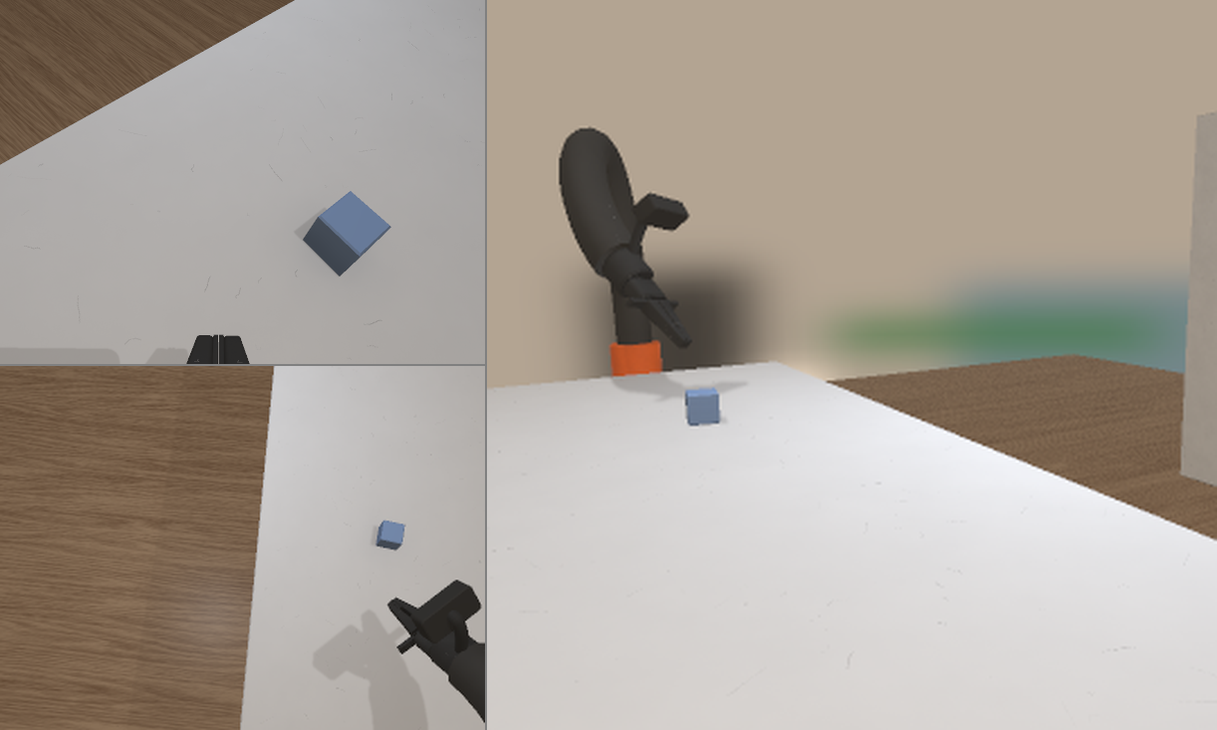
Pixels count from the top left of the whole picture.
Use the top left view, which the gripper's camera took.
[INFO] deeper of the block @ x=345, y=233 and the surface at x=3, y=105: the surface at x=3, y=105
[INFO] depth at the surface at x=53, y=177: 25.0cm
[INFO] camera proximity the surface at x=197, y=2 vs the surface at x=402, y=245: the surface at x=402, y=245
[INFO] depth to the surface at x=140, y=4: 190.7cm
